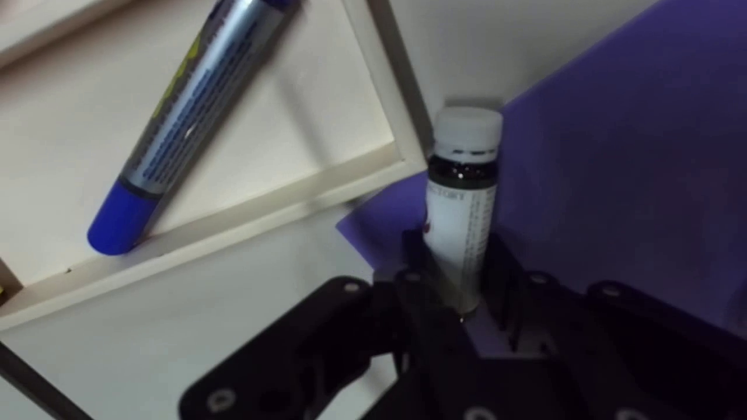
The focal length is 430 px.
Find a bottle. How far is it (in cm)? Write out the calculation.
Position in the image: (468, 129)
Edges: (426, 207), (491, 213)
Size in the image = sqrt((491 - 426)^2 + (213 - 207)^2) = 65 px
Actual size: about 2.2 cm
Depth = focal length * actual size / size in the image = 430 * 2.2 / 65 = 14.6 cm
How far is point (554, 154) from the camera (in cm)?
16.9
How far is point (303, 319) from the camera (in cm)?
10.5
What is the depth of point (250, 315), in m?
0.210
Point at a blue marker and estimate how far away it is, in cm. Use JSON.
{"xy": [242, 24], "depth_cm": 13.7}
